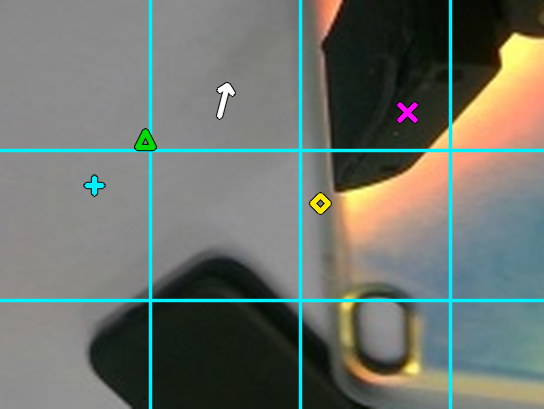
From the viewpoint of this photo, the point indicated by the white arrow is 16.5 cm away.
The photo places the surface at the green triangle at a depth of 18.0 cm.
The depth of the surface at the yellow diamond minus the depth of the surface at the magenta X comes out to 9.8 cm.
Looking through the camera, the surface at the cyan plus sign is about 19.5 cm away.
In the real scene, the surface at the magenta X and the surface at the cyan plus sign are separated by 13.5 cm, point to point.
